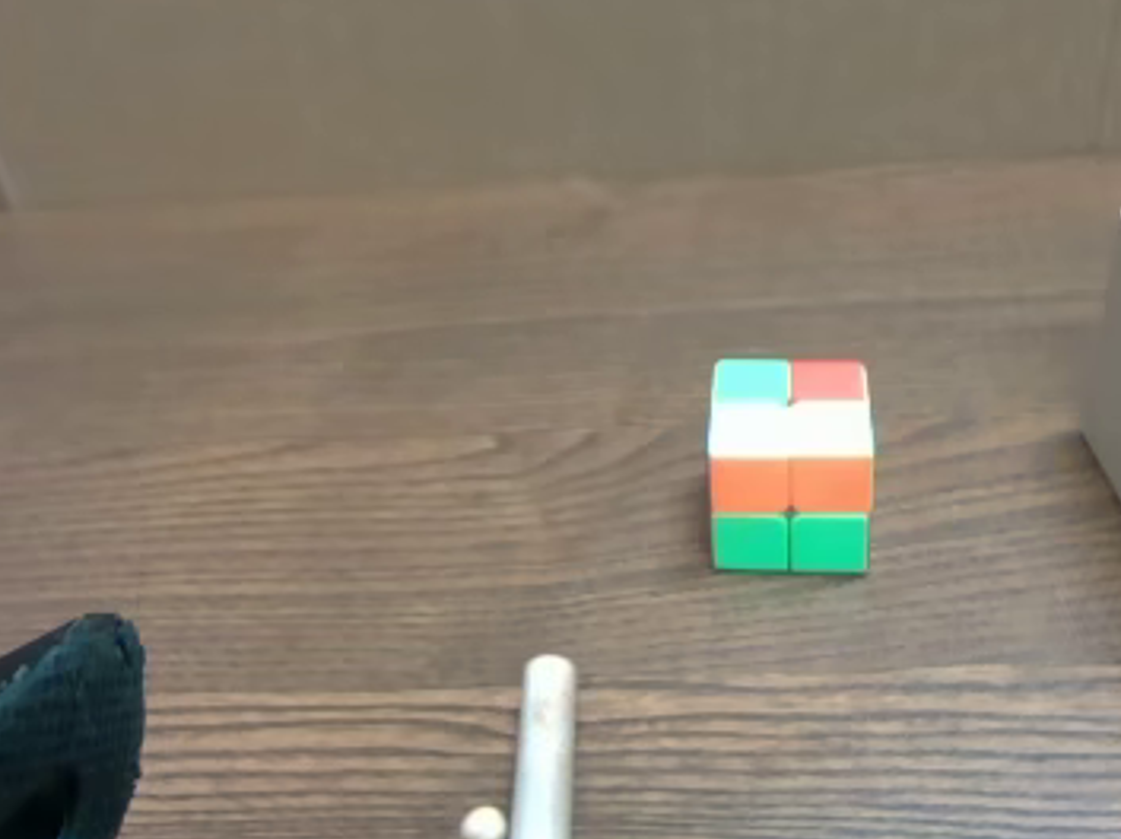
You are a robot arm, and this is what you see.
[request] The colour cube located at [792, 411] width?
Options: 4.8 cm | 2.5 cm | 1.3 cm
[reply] 4.8 cm
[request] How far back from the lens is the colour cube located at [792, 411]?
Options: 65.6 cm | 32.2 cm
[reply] 32.2 cm
